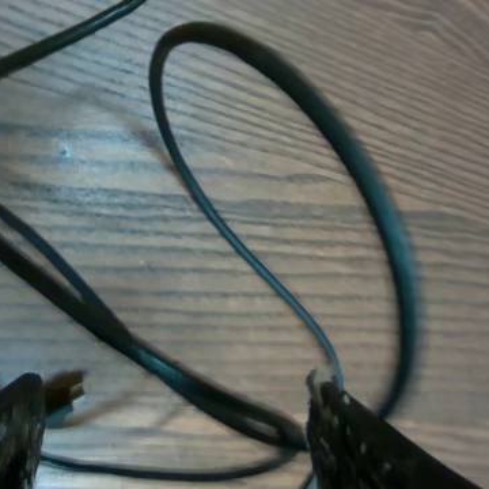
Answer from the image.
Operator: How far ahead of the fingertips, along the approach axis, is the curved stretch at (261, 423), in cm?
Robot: 8.7
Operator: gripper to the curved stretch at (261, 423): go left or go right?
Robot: right
